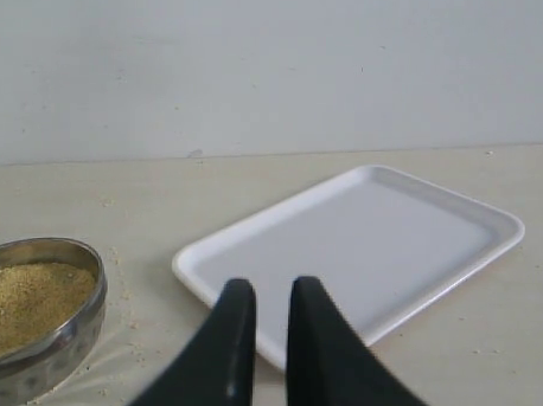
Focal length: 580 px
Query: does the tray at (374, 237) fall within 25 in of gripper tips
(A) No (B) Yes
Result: B
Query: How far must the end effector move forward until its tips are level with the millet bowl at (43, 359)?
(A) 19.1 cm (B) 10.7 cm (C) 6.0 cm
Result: A
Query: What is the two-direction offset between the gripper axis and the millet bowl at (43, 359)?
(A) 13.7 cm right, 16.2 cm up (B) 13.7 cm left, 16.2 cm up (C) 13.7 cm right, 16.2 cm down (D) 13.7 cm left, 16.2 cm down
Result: D
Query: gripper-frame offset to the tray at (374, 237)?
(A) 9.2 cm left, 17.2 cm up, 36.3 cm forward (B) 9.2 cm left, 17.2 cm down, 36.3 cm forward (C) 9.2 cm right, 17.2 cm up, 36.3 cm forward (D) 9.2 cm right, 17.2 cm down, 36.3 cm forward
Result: D
